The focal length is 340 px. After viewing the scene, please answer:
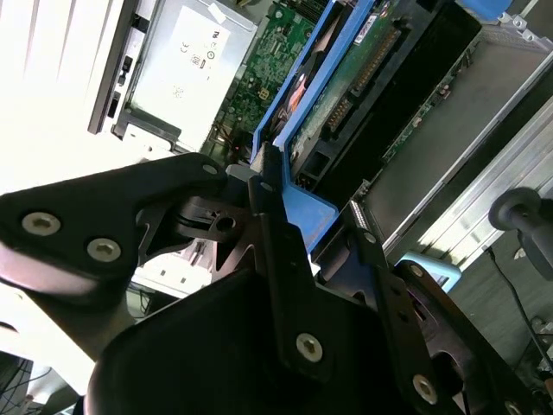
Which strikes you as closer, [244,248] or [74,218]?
[74,218]

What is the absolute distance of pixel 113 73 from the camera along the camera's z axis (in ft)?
0.967

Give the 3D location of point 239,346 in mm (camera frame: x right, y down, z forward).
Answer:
(-7, 27, 67)

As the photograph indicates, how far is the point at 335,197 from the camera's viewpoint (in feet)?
0.463

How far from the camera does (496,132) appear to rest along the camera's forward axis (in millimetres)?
323

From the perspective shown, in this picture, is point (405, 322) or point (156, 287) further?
point (156, 287)

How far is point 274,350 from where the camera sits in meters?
0.064

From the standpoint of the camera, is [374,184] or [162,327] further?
[374,184]

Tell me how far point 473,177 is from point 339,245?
0.283 metres

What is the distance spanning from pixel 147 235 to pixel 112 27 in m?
0.256

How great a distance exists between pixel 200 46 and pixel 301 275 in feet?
0.894

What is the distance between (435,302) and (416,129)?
0.424m

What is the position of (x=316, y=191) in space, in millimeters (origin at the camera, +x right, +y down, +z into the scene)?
(17, -6, 141)

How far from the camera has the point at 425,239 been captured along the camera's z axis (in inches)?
23.57

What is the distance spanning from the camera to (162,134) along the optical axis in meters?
0.328

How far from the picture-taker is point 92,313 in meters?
0.067

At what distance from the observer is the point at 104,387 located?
0.051 metres

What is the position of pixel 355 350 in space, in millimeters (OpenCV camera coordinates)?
(18, 32, 76)

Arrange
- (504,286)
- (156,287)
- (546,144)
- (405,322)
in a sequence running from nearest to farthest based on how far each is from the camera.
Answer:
(405,322) → (546,144) → (156,287) → (504,286)

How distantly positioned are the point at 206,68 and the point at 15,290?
0.914 ft

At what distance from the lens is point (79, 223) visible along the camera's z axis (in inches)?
2.77

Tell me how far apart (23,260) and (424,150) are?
43.8 cm

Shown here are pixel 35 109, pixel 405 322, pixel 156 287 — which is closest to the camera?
pixel 405 322
